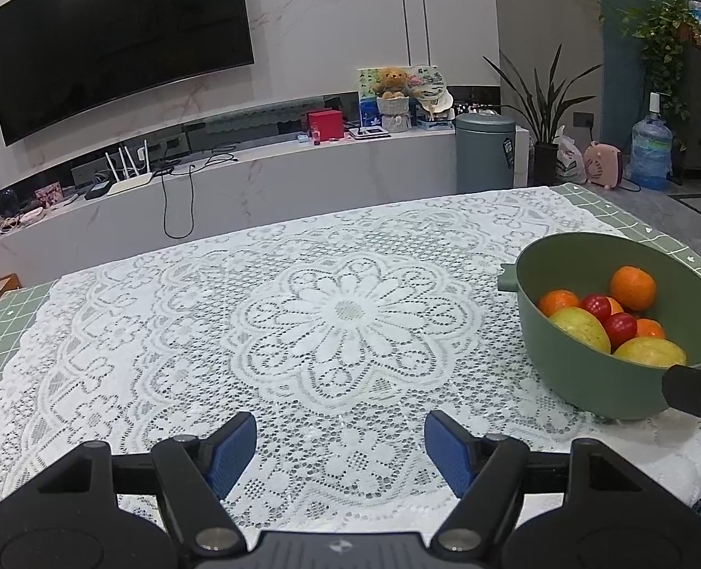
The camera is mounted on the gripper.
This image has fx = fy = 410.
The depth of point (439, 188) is 176.5 centimetres.
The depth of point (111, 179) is 159.0 centimetres.
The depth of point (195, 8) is 131.5 centimetres.
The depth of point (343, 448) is 27.6 centimetres.
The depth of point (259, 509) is 23.7 centimetres.
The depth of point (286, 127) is 179.8 centimetres.
